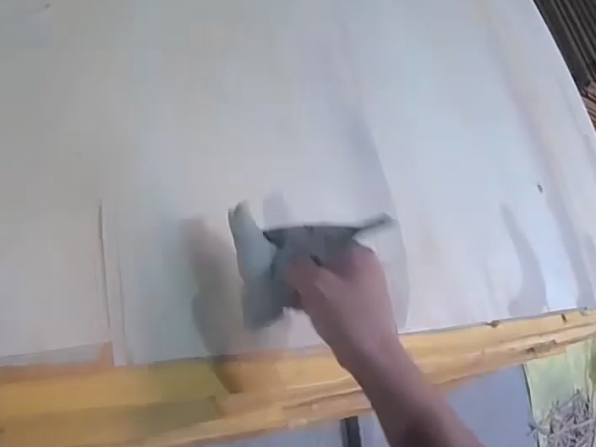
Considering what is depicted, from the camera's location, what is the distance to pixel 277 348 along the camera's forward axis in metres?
0.50

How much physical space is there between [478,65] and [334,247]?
0.71 meters

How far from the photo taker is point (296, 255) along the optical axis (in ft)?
1.48

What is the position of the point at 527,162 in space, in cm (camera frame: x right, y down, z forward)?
(43.1, -12.5, 91.3)

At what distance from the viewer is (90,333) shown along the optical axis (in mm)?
410

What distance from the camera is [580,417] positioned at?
240.6 centimetres

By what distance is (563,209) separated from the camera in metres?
0.94

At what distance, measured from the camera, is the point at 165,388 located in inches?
17.22

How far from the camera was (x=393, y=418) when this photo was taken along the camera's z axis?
1.219 ft

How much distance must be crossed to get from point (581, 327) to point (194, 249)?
2.393ft

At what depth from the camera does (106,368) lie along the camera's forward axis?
41.1 centimetres

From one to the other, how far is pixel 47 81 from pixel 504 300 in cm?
66.6

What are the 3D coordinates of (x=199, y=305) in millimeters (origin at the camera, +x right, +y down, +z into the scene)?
(-93, 76, 476)

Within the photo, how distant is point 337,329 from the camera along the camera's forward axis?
1.274 feet

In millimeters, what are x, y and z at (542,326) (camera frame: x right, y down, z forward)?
(396, 160, 761)
